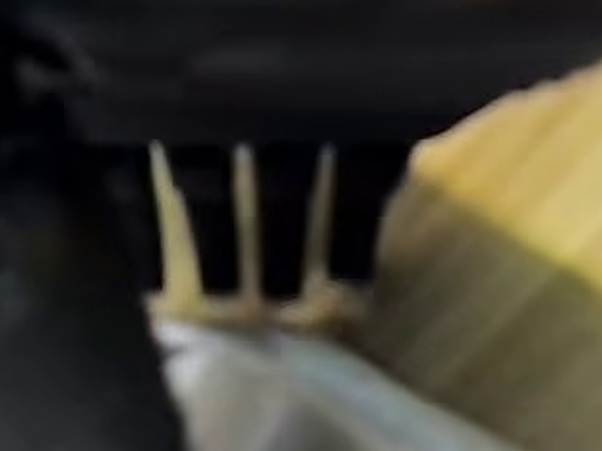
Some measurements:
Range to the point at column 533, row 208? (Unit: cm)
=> 12.0 centimetres
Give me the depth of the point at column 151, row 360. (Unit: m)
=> 0.066 metres
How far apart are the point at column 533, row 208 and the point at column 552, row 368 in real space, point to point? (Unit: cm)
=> 3.3 centimetres
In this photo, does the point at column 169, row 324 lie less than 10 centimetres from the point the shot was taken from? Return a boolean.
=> False
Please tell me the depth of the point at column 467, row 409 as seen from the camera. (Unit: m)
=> 0.115 metres
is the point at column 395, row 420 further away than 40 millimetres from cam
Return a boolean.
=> True
